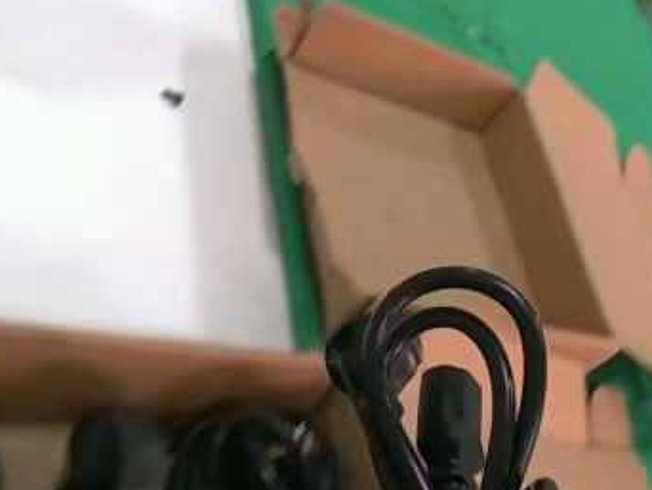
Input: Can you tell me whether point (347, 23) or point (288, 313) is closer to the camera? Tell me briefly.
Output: Point (288, 313).
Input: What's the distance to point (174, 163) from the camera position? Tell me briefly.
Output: Estimated at 44.9 cm.
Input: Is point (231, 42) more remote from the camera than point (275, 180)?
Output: yes
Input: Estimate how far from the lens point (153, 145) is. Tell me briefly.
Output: 44.9 cm from the camera.
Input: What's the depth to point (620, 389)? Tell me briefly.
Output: Somewhere near 48.9 cm.
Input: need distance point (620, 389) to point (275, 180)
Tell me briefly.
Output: 27.0 cm or so.
